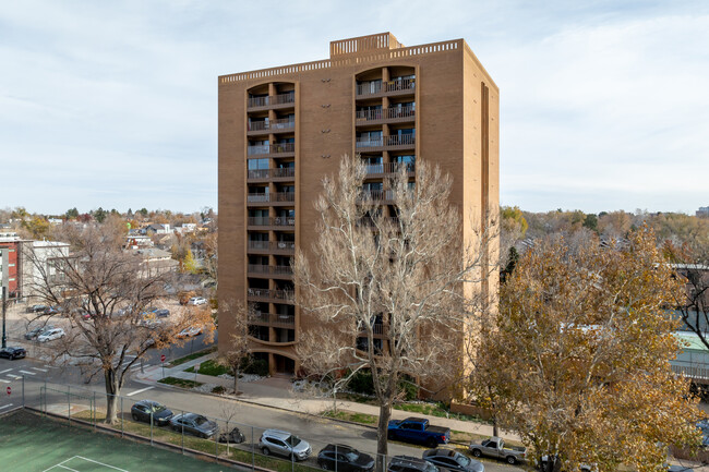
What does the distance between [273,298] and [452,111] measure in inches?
744

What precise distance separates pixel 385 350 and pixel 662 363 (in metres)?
18.3

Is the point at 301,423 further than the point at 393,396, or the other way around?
the point at 301,423

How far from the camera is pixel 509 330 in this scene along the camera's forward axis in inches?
580

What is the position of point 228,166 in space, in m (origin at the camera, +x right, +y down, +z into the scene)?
(-10.33, -5.73, 36.62)

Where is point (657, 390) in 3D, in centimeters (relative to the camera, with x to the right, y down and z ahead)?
(862, 441, 1272)

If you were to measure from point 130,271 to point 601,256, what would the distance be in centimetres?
2329

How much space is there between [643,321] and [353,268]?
468 inches

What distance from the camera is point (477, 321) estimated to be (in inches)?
885

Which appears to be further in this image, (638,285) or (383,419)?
(383,419)

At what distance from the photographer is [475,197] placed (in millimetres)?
32719

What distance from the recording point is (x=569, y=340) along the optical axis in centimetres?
1372

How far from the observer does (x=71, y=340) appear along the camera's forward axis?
78.4 ft

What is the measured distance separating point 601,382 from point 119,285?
23.9 metres

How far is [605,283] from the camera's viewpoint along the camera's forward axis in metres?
14.4

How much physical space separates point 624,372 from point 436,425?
1440 cm

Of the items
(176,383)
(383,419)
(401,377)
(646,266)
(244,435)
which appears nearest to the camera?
(646,266)

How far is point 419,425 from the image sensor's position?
2403 centimetres

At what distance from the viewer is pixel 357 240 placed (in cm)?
2430

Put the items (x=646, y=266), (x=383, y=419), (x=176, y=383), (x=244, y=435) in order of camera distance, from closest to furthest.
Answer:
1. (x=646, y=266)
2. (x=383, y=419)
3. (x=244, y=435)
4. (x=176, y=383)

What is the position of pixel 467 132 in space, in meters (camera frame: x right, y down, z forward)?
(7.70, -7.07, 30.47)

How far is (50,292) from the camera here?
78.2 ft

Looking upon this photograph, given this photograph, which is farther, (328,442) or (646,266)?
(328,442)
